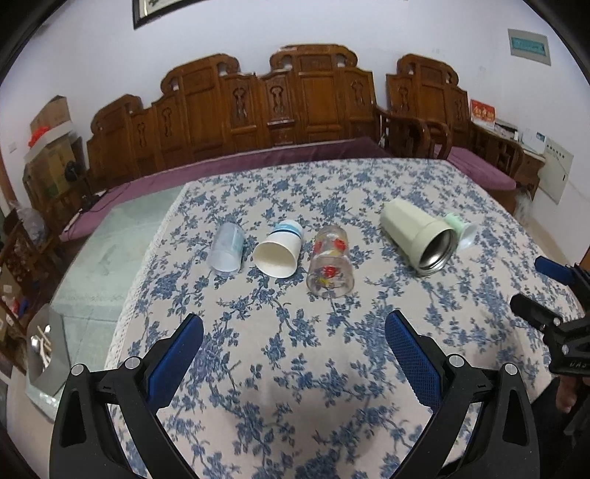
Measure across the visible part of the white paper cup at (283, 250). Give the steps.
True span ~ 6.3 cm
Edge pixels: (267, 235), (297, 264)
Apparent span = sqrt((297 - 267)**2 + (264 - 235)**2) = 42 px
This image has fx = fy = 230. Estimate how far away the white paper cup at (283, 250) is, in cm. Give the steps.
Depth = focal length * true span / apparent span = 230 * 6.3 / 42 = 34.5 cm
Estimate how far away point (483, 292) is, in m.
0.285
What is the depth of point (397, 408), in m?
0.196
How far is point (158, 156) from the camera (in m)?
1.201
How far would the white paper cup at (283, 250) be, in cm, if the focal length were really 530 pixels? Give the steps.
Depth = focal length * true span / apparent span = 530 * 6.3 / 42 = 79.5 cm
